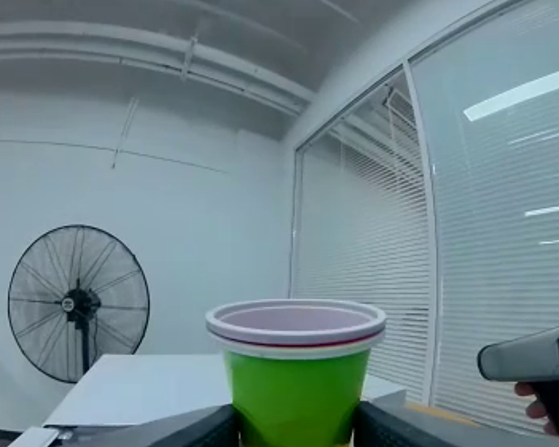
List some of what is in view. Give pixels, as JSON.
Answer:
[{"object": "green cup", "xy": [295, 377]}]

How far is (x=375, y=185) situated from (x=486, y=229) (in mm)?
682

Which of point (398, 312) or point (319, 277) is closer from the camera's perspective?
point (398, 312)

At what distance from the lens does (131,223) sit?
1755mm

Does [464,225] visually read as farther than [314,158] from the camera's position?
No

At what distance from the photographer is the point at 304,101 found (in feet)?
7.54

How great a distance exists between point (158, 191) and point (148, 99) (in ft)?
3.18

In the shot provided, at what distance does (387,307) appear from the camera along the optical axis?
1060 mm

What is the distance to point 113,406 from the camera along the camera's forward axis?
0.18m

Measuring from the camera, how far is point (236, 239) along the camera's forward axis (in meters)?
2.10

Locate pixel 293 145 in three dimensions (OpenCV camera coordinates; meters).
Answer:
(0.133, -0.759, 2.366)

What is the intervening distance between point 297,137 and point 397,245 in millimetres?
1609

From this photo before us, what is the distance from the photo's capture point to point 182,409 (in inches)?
7.60

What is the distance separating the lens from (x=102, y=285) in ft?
3.74

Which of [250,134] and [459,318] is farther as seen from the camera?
[250,134]

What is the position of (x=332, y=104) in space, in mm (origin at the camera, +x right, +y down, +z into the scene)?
(409, -985, 1926)

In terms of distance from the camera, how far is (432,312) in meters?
0.83

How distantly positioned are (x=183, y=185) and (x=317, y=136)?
3.925 ft
